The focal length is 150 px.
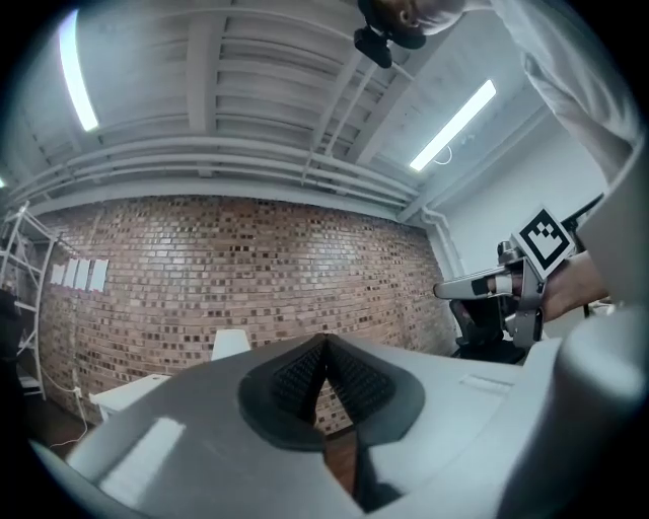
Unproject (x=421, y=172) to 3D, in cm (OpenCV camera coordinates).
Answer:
(163.9, -145.9, 215.0)

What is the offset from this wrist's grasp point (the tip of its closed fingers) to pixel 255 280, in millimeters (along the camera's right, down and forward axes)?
(-581, 126, 1078)

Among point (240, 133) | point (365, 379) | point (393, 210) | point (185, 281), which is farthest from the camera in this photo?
point (393, 210)

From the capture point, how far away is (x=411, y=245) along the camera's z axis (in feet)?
7.51

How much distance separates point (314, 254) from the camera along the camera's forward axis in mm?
1509

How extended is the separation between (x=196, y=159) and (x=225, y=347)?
5.169ft

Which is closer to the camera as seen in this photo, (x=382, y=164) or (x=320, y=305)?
(x=320, y=305)

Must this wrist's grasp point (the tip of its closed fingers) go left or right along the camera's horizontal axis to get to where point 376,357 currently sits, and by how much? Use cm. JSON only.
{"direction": "right", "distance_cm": 2.0}

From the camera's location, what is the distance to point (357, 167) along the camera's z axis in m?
1.55

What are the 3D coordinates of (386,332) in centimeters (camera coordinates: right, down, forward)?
(66.2, 79.8, 147.7)

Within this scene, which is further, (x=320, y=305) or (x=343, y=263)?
(x=343, y=263)

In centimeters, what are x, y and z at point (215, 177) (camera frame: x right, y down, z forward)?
(-123.6, -91.4, 139.8)

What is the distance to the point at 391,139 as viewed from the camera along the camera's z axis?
1.64m

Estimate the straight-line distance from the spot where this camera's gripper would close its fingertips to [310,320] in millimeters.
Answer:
1230

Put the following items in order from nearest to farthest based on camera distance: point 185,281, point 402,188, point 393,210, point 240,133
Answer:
point 185,281
point 240,133
point 402,188
point 393,210

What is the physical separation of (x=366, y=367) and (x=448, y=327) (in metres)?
2.96

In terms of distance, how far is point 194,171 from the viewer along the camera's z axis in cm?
131.4

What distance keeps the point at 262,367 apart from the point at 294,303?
49.15 inches

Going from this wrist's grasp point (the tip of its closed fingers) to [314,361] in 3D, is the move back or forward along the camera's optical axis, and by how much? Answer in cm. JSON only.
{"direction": "back", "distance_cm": 1.9}

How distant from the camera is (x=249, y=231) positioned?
133.5 cm

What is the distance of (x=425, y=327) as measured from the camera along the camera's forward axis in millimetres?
1739

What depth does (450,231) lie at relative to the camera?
6.937 feet

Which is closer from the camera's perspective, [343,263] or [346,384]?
[346,384]

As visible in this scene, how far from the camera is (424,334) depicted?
169.3cm

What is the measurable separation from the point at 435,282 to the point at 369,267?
144.9 centimetres

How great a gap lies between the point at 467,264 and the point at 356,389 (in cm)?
302.2

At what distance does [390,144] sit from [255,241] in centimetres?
211.2
